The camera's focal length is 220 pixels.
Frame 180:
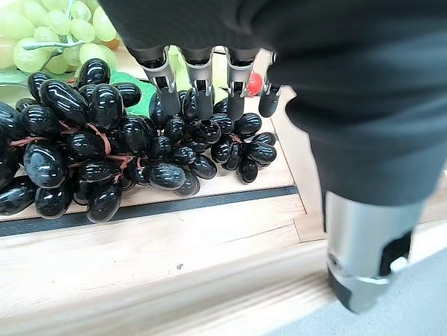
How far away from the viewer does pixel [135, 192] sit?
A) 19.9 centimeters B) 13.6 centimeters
A) 19.9 centimeters
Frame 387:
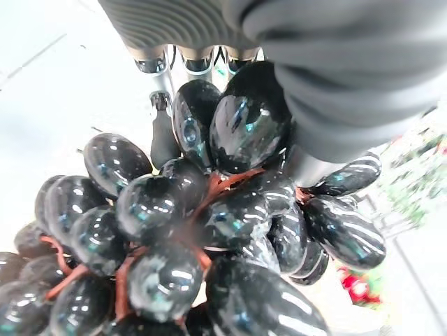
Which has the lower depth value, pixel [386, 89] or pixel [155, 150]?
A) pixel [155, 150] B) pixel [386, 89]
B) pixel [386, 89]
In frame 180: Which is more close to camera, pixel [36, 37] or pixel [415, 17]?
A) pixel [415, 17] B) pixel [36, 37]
A) pixel [415, 17]
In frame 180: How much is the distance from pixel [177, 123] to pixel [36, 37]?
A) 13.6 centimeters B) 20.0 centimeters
A) 13.6 centimeters
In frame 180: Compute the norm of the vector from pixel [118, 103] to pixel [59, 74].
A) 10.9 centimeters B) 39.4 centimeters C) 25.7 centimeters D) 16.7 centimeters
A) 10.9 centimeters
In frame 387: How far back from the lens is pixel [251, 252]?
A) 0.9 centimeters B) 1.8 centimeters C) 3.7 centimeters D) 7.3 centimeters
D) 7.3 centimeters
